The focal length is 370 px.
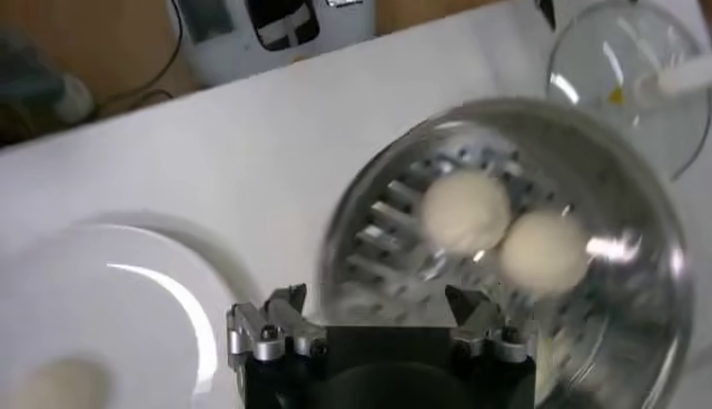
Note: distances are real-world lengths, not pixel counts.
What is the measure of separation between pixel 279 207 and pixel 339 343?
1.044ft

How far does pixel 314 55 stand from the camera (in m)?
0.99

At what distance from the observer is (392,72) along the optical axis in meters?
0.49

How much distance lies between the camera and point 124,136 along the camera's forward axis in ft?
1.39

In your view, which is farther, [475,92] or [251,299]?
[475,92]

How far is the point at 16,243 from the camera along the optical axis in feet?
1.31

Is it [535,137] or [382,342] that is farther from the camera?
[535,137]

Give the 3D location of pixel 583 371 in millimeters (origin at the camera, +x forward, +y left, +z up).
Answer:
(344, -213, -158)

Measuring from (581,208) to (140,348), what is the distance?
501 millimetres

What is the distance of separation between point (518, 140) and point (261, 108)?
30.2 centimetres

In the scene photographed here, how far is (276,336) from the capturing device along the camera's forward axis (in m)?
0.15

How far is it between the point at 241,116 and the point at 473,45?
335 mm

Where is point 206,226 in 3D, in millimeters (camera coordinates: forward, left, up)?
(438, 185, -24)

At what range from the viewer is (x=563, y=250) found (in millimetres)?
313

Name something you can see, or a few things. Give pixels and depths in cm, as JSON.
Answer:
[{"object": "pot", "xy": [601, 156], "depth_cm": 30.2}]

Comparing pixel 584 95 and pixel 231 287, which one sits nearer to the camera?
pixel 231 287

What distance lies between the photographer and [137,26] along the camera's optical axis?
1112 millimetres

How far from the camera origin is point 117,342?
0.41 metres
